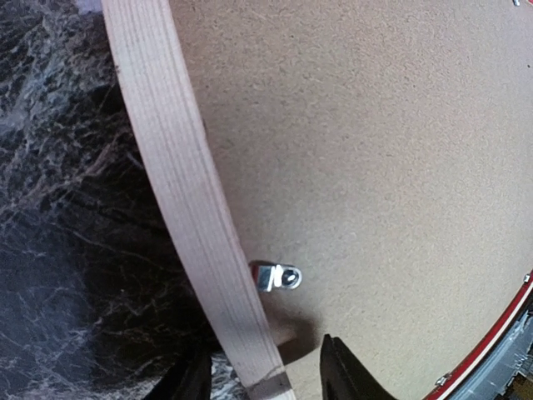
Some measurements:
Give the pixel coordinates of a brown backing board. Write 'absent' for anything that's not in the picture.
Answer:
(358, 150)
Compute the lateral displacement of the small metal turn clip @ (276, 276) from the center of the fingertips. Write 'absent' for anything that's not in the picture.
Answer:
right: 3 mm
